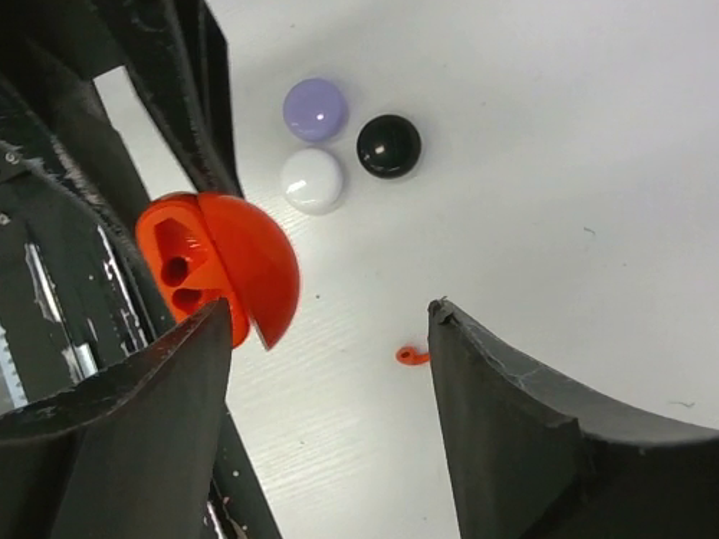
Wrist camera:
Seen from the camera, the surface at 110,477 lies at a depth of 0.067 m.
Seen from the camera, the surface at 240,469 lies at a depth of 0.439 m.
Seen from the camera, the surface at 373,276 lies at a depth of 0.431 m.
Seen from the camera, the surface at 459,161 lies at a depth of 0.429 m.
